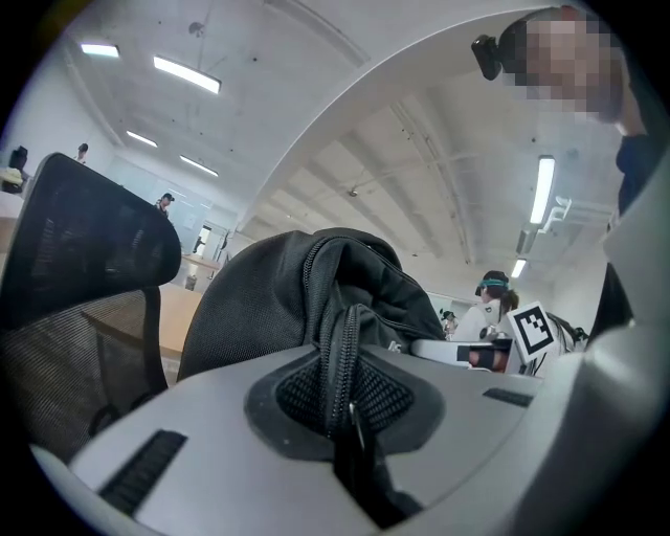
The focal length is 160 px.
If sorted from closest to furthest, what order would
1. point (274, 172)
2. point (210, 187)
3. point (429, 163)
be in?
point (274, 172), point (429, 163), point (210, 187)

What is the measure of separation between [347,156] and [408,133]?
152.4 centimetres

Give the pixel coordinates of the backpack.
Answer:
(313, 305)

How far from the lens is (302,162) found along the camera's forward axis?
52.91 inches

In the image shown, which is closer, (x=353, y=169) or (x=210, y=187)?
(x=353, y=169)

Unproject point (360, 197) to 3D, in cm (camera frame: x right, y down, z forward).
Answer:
(62.4, -197.0, 418.7)

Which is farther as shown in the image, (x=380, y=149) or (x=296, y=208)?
(x=296, y=208)

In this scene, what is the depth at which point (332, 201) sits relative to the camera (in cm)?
491.1

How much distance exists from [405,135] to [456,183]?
54.28 inches

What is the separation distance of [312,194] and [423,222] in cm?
352.2

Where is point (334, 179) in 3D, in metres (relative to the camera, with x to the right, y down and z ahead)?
(-0.102, -2.302, 3.811)

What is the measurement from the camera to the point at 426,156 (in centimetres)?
191.4

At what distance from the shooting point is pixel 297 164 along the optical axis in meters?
1.39

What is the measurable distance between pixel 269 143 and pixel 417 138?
3225 millimetres

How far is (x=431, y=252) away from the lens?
18.020ft

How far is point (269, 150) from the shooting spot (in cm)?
321.6

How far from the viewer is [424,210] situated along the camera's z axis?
3.67 metres

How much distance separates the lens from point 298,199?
5.10 meters
